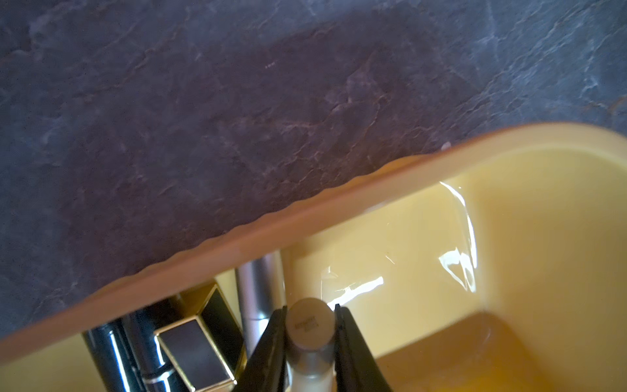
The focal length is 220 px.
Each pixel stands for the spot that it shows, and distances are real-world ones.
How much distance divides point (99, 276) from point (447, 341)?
0.680ft

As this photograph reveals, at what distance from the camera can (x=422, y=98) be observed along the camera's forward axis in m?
0.11

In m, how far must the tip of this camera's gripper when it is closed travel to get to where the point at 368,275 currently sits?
0.04

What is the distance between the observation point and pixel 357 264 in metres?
0.12

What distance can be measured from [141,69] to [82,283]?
0.366 ft

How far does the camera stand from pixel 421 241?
124mm

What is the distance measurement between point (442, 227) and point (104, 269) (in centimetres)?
18.6

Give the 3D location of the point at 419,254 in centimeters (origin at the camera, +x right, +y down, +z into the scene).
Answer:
(6.1, 3.2, 12.5)

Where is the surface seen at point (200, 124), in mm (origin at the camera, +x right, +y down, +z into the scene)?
(-54, -32, 107)

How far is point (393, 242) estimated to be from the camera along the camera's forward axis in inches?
4.83

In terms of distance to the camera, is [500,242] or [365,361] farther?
[500,242]

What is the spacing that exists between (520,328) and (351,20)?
0.17m

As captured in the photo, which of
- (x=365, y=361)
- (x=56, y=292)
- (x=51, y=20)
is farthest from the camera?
(x=56, y=292)

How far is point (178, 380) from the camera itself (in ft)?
0.37

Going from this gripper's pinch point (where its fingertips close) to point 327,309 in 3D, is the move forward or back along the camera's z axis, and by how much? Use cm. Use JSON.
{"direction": "back", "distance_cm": 1.7}

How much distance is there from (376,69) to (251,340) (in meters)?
0.14

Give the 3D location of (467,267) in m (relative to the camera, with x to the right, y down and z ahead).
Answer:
(0.092, 0.040, 0.129)

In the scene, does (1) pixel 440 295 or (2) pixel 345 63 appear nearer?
(2) pixel 345 63

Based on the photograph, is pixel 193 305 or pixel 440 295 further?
pixel 440 295

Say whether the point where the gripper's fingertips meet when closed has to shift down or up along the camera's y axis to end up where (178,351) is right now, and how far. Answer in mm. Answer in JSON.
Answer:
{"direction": "down", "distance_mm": 18}

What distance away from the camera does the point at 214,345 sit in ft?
0.34

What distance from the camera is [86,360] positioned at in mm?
113

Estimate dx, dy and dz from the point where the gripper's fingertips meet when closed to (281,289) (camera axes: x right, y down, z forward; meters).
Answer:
(-0.014, -0.008, 0.011)

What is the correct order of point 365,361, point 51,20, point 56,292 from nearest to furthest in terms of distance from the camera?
point 365,361
point 51,20
point 56,292

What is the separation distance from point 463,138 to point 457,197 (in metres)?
0.03

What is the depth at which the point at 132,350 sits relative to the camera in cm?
10.7

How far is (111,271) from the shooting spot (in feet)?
0.39
